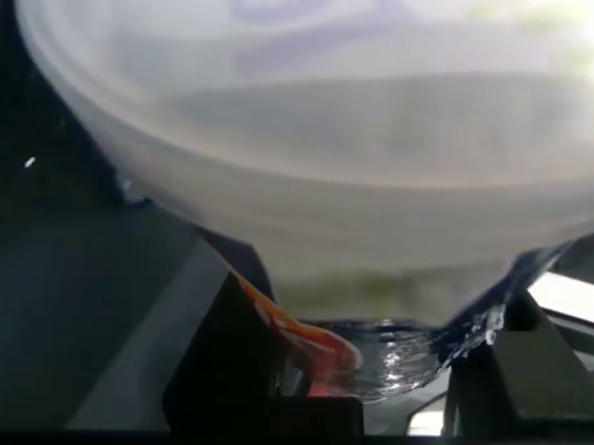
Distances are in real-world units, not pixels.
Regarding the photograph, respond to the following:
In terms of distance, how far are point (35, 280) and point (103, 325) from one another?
7.5 cm

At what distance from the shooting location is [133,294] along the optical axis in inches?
13.24

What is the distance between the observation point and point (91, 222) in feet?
1.25

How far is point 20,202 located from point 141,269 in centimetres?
13.1

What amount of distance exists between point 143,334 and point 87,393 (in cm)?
5.1

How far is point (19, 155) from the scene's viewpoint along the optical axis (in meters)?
0.37

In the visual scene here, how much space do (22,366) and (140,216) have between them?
5.69 inches

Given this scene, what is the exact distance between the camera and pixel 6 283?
1.127 ft

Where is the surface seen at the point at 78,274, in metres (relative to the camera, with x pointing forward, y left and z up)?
(0.347, 0.177, -0.042)

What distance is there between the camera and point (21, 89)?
34.9cm

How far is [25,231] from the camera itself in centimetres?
37.5

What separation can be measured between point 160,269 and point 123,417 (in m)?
0.11

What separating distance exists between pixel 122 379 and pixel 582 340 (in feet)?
1.47

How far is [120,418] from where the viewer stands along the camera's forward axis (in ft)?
0.92

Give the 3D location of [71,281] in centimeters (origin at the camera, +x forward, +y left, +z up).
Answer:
(34.3, 18.1, -4.8)

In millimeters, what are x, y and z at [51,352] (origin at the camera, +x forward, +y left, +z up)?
(309, 177, -94)

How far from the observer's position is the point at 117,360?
0.999ft

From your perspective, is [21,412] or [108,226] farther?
[108,226]

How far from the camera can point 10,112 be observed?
0.35 metres

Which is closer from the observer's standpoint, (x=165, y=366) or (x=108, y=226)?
(x=165, y=366)
